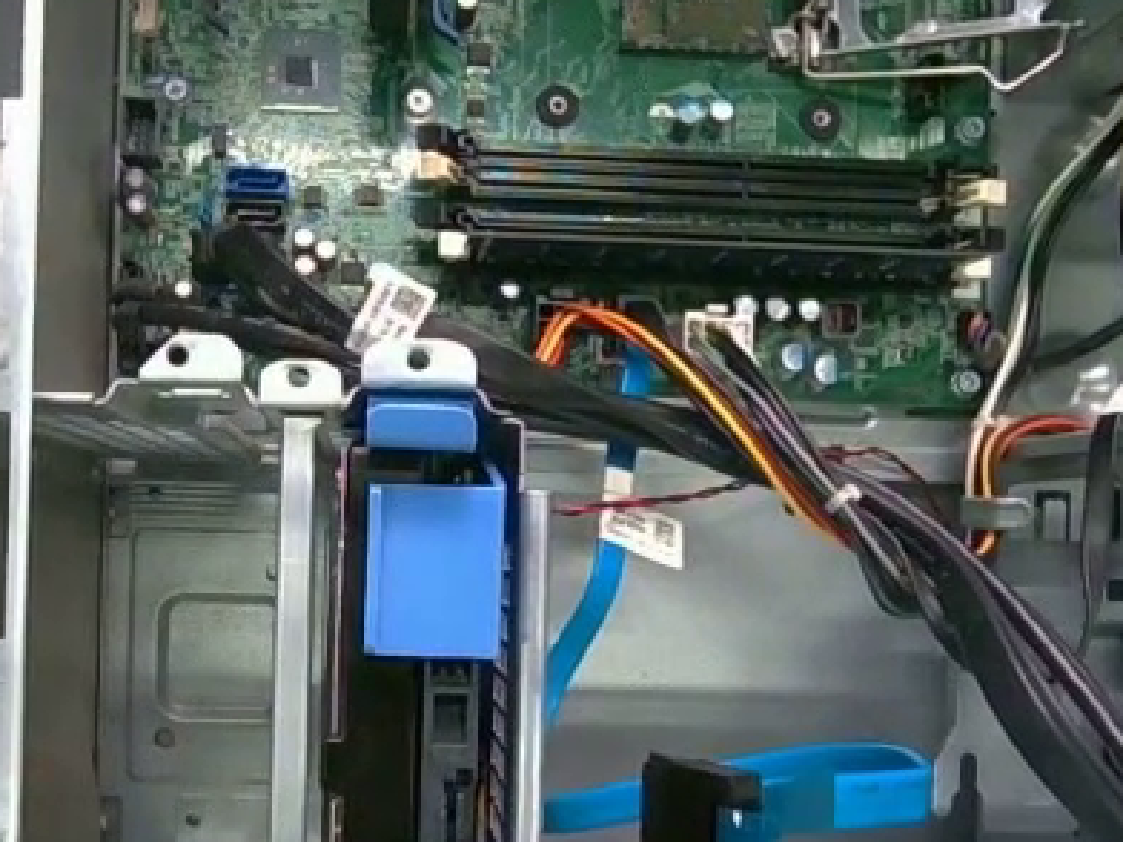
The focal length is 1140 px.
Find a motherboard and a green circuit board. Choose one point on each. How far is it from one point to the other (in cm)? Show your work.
Motherboard: at (482, 55), depth ≈ 31.6 cm
Green circuit board: at (614, 12), depth ≈ 31.9 cm
Offset in the image plane ≈ 4.0 cm
Depth offset = 31.9 - 31.6 = 0.3 cm
Total distance = √(offset in the image plane² + depth offset²) = √(4.0² + 0.3²) = 4.0 cm
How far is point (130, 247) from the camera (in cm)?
30.8
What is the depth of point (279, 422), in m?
0.186
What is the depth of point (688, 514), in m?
0.337
